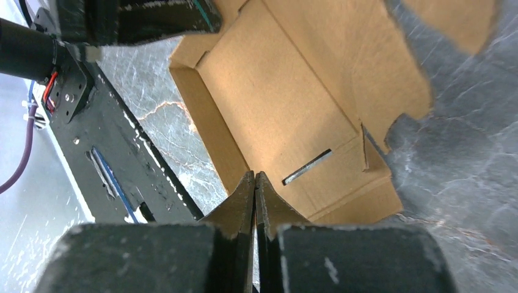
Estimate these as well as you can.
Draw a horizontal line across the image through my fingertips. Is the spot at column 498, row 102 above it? yes
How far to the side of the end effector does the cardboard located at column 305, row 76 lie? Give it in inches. 1.3 inches right
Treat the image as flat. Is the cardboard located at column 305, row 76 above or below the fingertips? above
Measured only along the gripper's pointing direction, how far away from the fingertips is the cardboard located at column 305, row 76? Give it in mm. 61 millimeters
